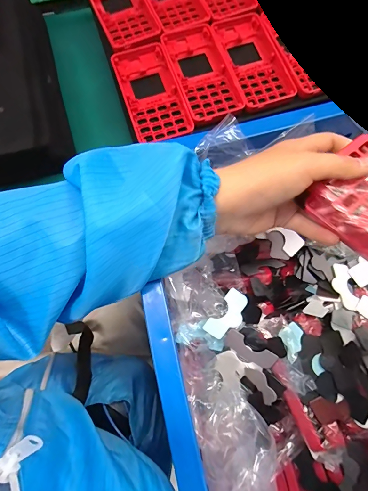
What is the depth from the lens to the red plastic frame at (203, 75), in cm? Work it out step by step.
Edges: (185, 29), (221, 118)
Actual span across the line of sight ~ 11.0 cm
Apparent span = sqrt((221 - 185)**2 + (118 - 29)**2) = 96 px
Focal length ~ 290 px
Distance from the camera = focal length * actual span / apparent span = 290 * 11.0 / 96 = 33.2 cm
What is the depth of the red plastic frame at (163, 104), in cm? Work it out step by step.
Edges: (137, 47), (167, 139)
Actual span across the line of sight ~ 10.9 cm
Apparent span = sqrt((167 - 137)**2 + (139 - 47)**2) = 97 px
Distance from the camera = focal length * actual span / apparent span = 290 * 10.9 / 97 = 32.6 cm
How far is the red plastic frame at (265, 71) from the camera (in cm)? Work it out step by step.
Edges: (235, 17), (275, 106)
Actual span across the line of sight ~ 11.5 cm
Apparent span = sqrt((275 - 235)**2 + (106 - 17)**2) = 98 px
Distance from the camera = focal length * actual span / apparent span = 290 * 11.5 / 98 = 34.0 cm
